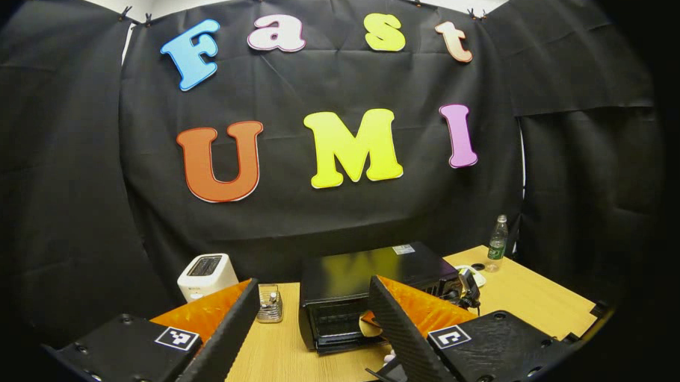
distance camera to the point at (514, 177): 91.2 centimetres
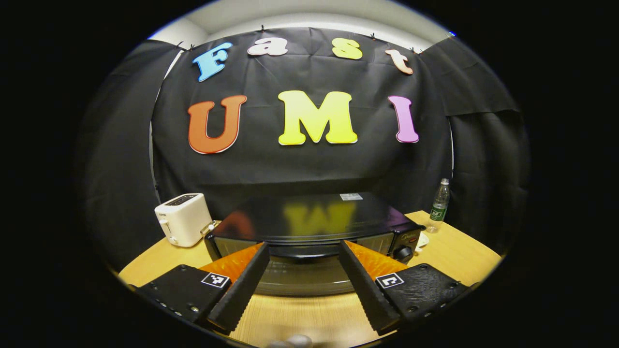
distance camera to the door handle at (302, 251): 15.1 centimetres
